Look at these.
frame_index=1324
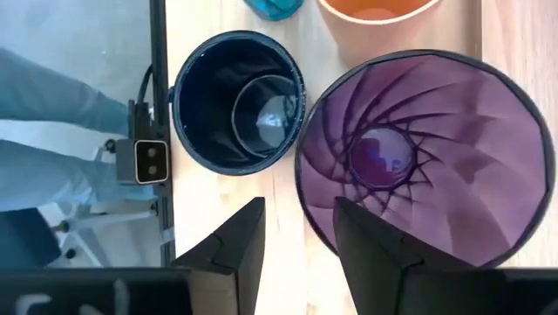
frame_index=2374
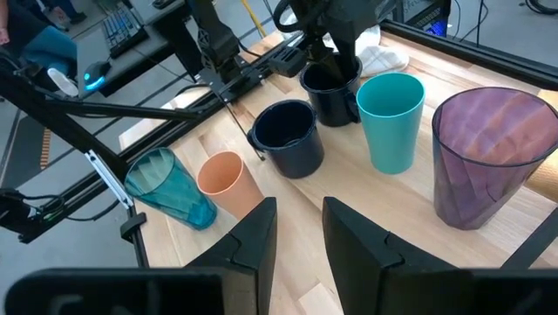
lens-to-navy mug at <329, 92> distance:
443mm
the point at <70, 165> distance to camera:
2519mm
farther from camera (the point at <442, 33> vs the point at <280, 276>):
the point at <442, 33>
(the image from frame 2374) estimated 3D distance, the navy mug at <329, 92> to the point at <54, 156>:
3162mm
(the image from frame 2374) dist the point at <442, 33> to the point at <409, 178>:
987mm
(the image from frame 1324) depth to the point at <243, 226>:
78mm
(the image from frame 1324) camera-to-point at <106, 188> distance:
981mm
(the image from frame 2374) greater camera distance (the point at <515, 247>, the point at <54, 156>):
the point at <54, 156>
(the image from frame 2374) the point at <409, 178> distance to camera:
405mm
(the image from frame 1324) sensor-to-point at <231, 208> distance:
297mm
